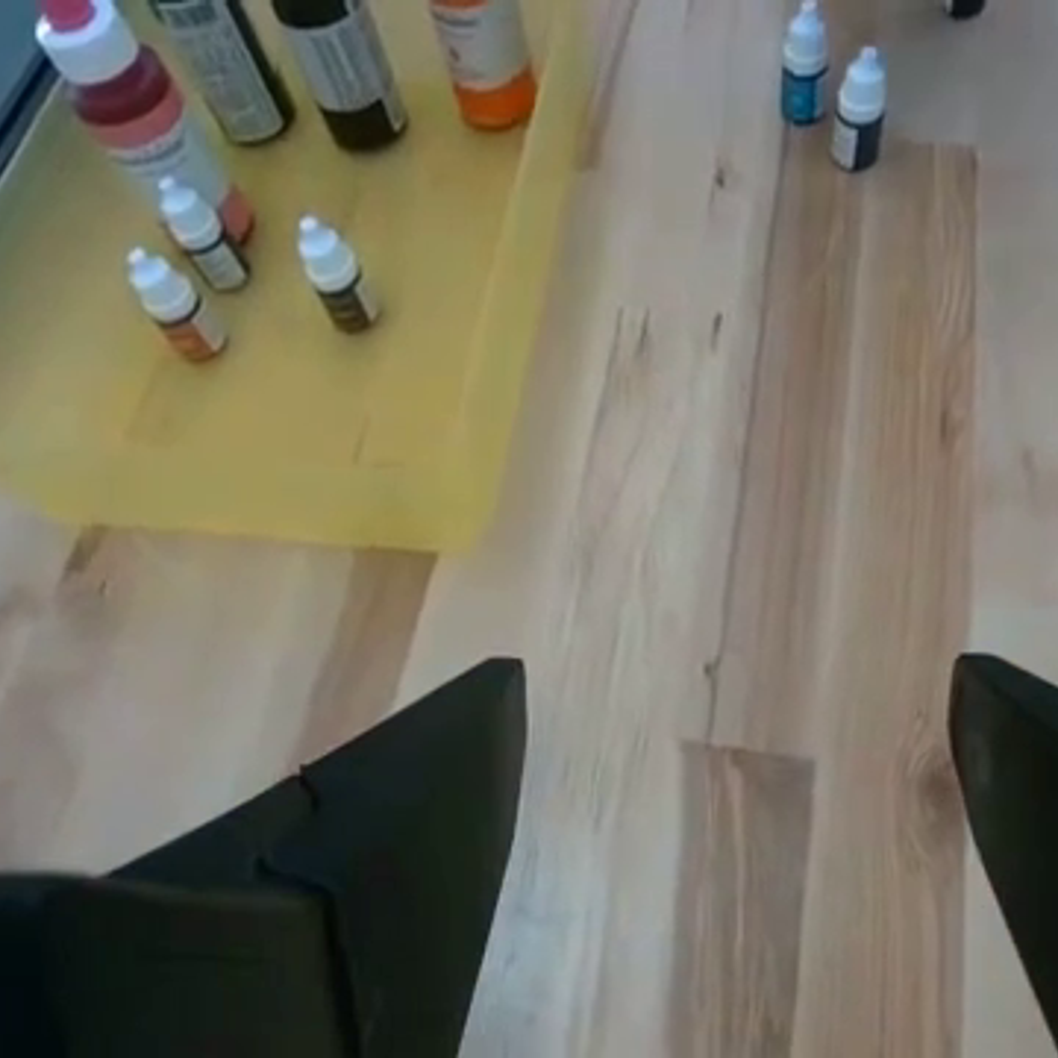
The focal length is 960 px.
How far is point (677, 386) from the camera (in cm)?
34.4
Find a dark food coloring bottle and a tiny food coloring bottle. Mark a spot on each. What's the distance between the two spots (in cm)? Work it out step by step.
Dark food coloring bottle: pixel (368, 89), depth ≈ 38.1 cm
Tiny food coloring bottle: pixel (330, 260), depth ≈ 33.3 cm
Gap across the image ≈ 8.3 cm
Depth gap = 38.1 - 33.3 = 4.8 cm
Straight-line distance = √(gap across the image² + depth gap²) = √(8.3² + 4.8²) = 9.6 cm
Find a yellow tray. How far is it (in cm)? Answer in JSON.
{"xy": [330, 439], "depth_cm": 34.4}
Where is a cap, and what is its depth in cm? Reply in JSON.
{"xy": [86, 42], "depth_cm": 30.5}
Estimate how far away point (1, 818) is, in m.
0.290
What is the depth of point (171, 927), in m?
0.044
